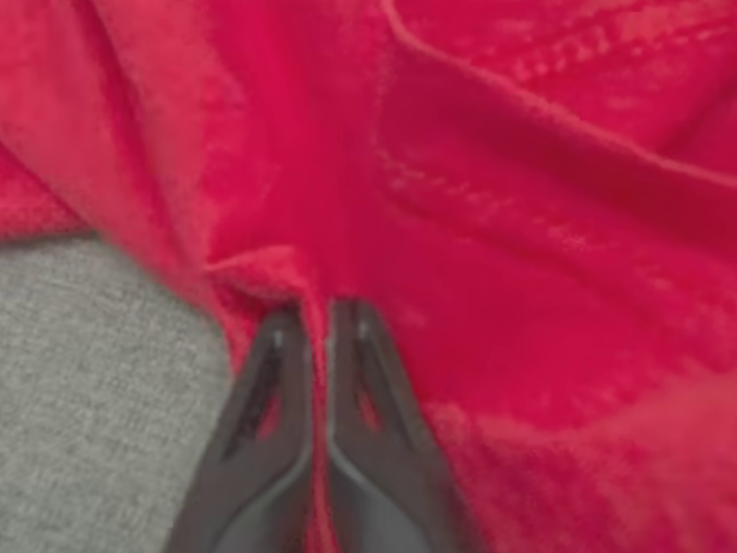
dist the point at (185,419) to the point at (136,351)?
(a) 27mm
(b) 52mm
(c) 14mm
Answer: (c)
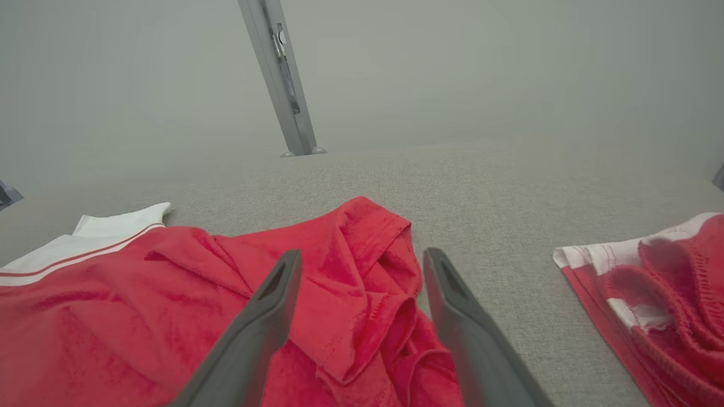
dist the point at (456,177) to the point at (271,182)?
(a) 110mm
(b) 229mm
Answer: (b)
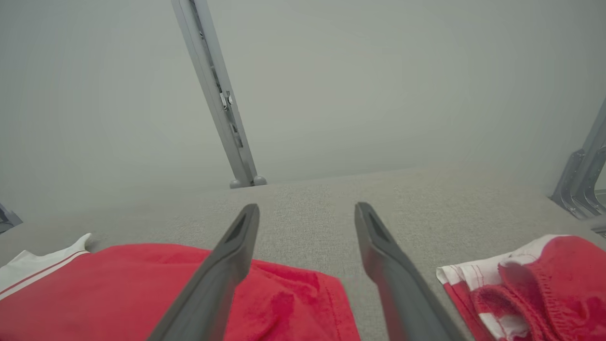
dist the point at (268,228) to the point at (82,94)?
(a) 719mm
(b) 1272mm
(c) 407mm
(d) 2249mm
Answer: (a)
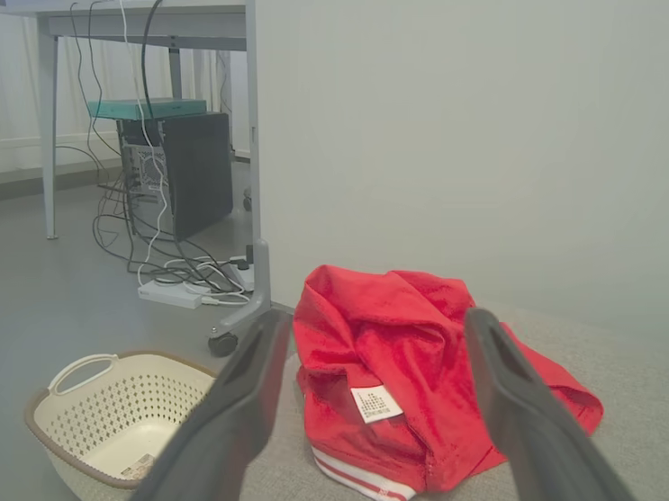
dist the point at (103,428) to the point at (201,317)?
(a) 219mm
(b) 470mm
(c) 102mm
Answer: (b)
